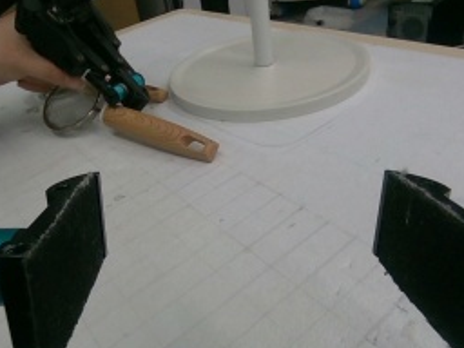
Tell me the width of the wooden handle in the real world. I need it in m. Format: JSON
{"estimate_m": 0.024}

